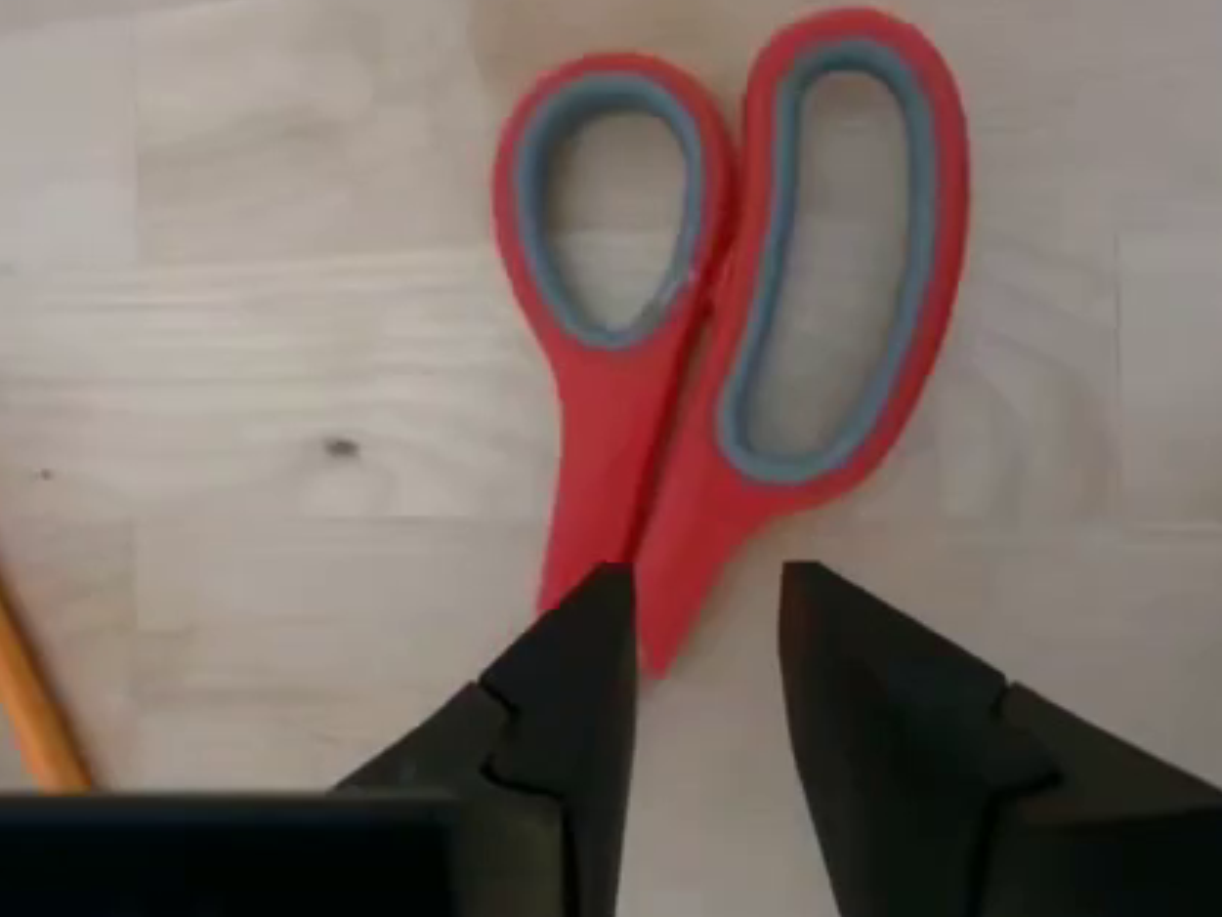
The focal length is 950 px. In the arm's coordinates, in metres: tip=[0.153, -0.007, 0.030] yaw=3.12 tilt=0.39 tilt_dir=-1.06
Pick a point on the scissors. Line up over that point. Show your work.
Scissors: pixel (669, 487)
Going straight down, the gripper lands at: (730, 551)
Gap right in the image ≈ -0.010 m
Gap up in the image ≈ 0.010 m
Image right, in the arm's axes = (cos(yaw), sin(yaw)) = (cos(3.12), sin(3.12)) = (-1.000, 0.022)
Image up, in the arm's axes = (-sin(yaw), cos(yaw)) = (-0.022, -1.000)
Move = gap right · image right + gap up · image up = -0.010 · (-1.000, 0.022) + 0.010 · (-0.022, -1.000) = (0.010, -0.010) m
Target = tip + move = (0.153, -0.007) + (0.010, -0.010) = (0.163, -0.017) m
Distance to move = √(0.010² + (-0.010)²) = 0.014 m
Already lined up (within 0.02 m)? 0.014 < 0.02, so yes
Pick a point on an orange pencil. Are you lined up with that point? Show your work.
Orange pencil: pixel (57, 766)
Going straight down, the gripper lands at: (730, 551)
Gap right in the image ≈ -0.129 m
Gap up in the image ≈ -0.047 m
Image right, in the arm's axes = (cos(yaw), sin(yaw)) = (cos(3.12), sin(3.12)) = (-1.000, 0.022)
Image up, in the arm's axes = (-sin(yaw), cos(yaw)) = (-0.022, -1.000)
Move = gap right · image right + gap up · image up = -0.129 · (-1.000, 0.022) + (-0.047) · (-0.022, -1.000) = (0.130, 0.044) m
Target = tip + move = (0.153, -0.007) + (0.130, 0.044) = (0.283, 0.037) m
Distance to move = √(0.130² + 0.044²) = 0.137 m
Lined up (within 0.02 m)? 0.137 ≥ 0.02, so no
